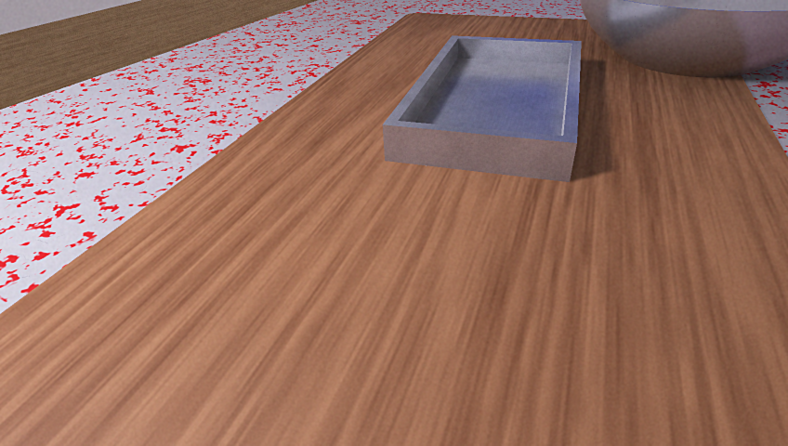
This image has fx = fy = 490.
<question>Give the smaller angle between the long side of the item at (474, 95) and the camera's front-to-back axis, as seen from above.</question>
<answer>approximately 20 degrees</answer>
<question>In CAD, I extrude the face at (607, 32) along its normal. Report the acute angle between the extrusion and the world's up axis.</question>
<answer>approximately 52 degrees</answer>
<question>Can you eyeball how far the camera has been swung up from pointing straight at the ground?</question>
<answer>approximately 54 degrees</answer>
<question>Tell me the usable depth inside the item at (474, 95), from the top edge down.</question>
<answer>approximately 1.7 centimetres</answer>
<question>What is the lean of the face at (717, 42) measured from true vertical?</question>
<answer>approximately 29 degrees</answer>
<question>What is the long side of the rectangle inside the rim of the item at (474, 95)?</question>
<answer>approximately 17.3 centimetres</answer>
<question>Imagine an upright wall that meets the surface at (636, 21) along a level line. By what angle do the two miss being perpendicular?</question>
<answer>approximately 72 degrees</answer>
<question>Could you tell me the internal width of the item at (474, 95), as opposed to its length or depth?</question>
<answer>approximately 9.2 centimetres</answer>
